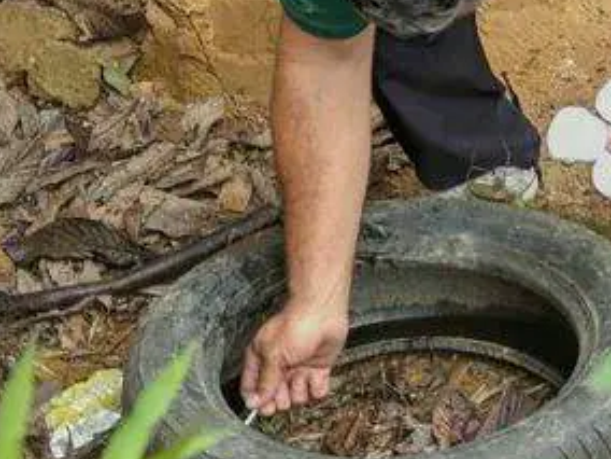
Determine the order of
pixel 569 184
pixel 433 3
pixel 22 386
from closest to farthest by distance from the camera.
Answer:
pixel 22 386, pixel 433 3, pixel 569 184

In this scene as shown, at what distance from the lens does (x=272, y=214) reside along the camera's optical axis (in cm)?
363

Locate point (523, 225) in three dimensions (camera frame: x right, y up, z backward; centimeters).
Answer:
(37, 1, -316)

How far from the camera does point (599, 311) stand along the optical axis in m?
2.92

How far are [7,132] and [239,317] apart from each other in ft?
3.57

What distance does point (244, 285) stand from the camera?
123 inches

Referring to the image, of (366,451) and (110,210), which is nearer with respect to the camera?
(366,451)

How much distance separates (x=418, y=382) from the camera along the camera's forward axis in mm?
3330

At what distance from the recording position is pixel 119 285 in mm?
3525

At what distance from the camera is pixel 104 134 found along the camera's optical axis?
3.96 metres

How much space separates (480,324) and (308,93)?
27.0 inches

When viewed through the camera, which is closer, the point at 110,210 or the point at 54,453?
the point at 54,453

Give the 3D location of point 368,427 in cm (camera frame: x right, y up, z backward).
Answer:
(11, -34, -323)

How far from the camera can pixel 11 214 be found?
12.4 ft

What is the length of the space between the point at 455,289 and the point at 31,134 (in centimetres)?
115

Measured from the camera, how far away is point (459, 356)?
337 cm

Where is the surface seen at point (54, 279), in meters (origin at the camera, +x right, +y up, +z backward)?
(-0.48, -0.09, -3.60)

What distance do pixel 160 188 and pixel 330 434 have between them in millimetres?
803

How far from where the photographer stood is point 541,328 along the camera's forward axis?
127 inches

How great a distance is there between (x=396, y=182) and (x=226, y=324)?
768mm

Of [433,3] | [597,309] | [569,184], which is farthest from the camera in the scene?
[569,184]

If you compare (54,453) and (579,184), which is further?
(579,184)

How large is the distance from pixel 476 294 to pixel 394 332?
0.59 ft
